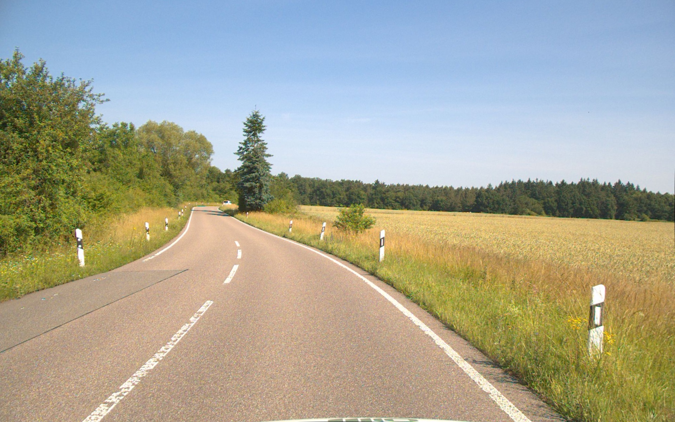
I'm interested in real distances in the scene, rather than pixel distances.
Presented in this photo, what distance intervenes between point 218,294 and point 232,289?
0.64m

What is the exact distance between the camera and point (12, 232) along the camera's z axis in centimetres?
1532

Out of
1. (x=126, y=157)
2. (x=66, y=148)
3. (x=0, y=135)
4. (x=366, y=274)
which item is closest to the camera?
(x=366, y=274)

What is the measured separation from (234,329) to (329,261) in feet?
31.1

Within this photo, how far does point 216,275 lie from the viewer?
13298 mm

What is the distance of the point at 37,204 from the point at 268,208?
180 feet

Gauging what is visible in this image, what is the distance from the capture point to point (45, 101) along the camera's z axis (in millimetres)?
18334

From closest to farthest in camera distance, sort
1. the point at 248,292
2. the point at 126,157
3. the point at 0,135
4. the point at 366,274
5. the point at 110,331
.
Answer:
the point at 110,331
the point at 248,292
the point at 366,274
the point at 0,135
the point at 126,157

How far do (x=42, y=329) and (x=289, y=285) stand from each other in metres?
4.85

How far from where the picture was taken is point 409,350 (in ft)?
20.6

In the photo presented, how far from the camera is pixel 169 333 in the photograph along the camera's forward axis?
23.4 feet

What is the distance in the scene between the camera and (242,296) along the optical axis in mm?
10056

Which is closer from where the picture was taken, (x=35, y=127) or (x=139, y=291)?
(x=139, y=291)

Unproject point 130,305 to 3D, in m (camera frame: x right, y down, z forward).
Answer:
(-3.49, 1.53, 9.32)

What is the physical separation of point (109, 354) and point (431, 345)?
3539mm

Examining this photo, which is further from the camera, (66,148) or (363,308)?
(66,148)

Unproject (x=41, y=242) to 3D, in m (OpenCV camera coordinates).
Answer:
(-9.24, 1.02, 17.39)

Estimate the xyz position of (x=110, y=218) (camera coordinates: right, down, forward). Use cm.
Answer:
(-1387, 65, 3390)

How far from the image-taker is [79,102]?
19.8m

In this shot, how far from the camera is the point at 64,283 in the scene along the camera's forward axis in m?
12.0

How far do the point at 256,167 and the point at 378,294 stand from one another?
68705 mm

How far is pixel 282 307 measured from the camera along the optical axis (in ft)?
29.4

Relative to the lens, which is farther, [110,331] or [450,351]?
[110,331]
